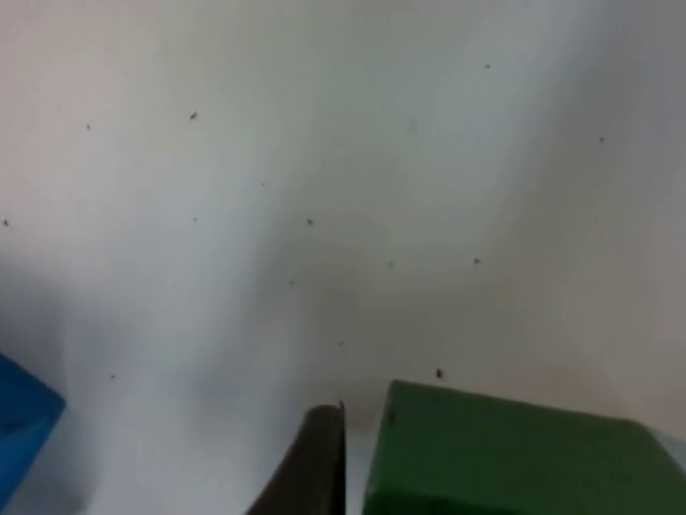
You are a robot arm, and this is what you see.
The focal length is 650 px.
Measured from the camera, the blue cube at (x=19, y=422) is 136mm away.
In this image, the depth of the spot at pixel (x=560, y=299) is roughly 129mm.
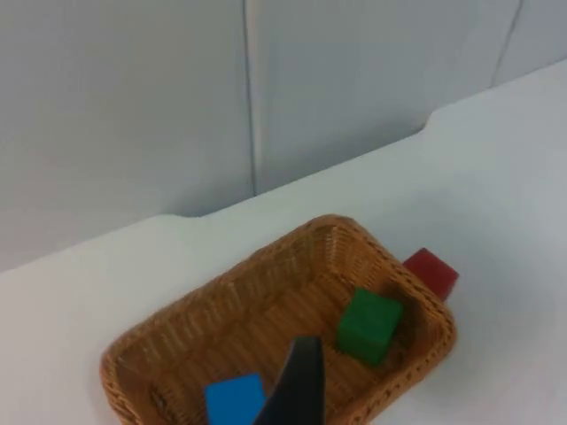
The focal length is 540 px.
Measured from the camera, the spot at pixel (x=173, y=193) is 660mm away.
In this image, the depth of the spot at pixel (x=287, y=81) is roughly 624mm.
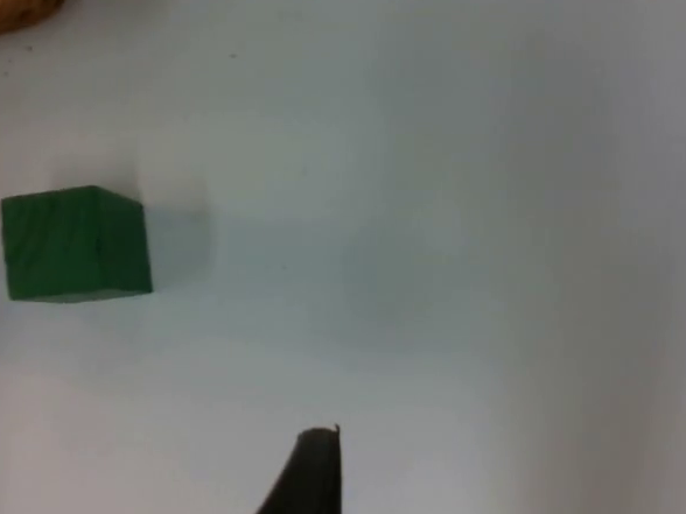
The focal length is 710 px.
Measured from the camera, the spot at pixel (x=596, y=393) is 331mm away.
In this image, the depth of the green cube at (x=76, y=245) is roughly 329mm.
